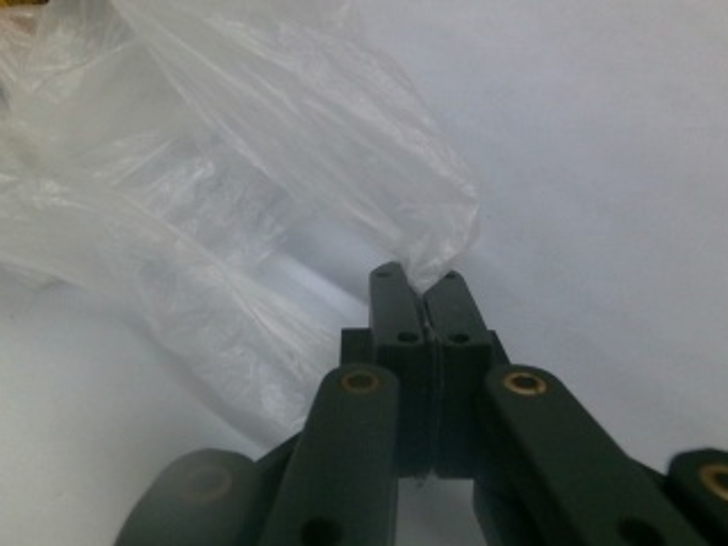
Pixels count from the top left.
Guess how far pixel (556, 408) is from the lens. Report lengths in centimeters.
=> Around 6.4 cm
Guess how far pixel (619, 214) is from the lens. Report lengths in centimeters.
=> Around 12.9 cm
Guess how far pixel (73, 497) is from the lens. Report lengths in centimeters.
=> Around 11.1 cm
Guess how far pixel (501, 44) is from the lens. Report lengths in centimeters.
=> Around 15.8 cm
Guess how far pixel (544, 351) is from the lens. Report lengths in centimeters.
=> Around 11.4 cm
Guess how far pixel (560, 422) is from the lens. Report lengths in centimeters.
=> Around 6.2 cm
